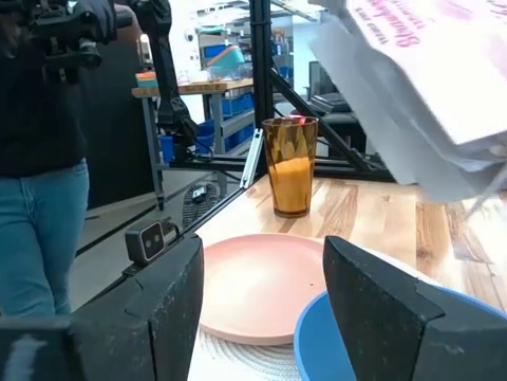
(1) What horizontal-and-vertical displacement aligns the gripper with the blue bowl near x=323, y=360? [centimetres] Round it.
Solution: 6 centimetres right and 14 centimetres down.
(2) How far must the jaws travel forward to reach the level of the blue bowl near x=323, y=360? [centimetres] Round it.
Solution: 9 centimetres.
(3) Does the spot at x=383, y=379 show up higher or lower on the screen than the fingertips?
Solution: Lower.
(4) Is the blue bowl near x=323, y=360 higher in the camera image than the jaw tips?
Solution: No.
